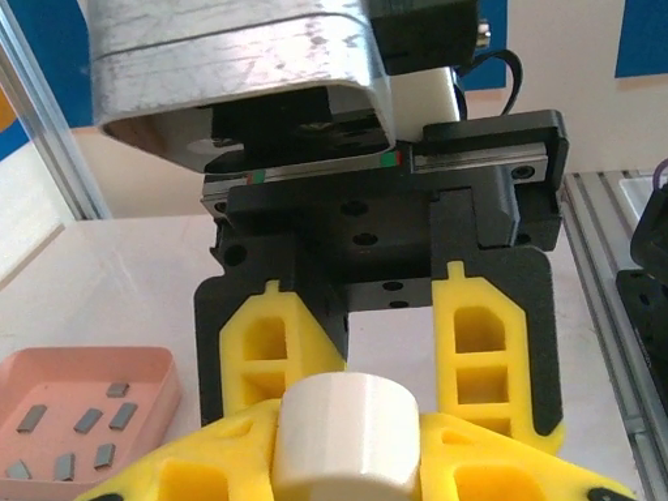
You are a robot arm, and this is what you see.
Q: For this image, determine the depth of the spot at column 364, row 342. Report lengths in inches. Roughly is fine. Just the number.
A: 19
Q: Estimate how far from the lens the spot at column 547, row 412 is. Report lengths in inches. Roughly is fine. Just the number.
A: 4
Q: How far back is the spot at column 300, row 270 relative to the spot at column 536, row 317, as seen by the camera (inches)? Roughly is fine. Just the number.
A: 1
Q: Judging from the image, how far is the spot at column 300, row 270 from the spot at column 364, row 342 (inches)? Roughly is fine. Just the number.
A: 15
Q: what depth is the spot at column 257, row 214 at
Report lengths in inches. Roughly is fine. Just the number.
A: 5
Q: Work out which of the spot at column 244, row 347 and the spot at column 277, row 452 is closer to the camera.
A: spot at column 277, row 452
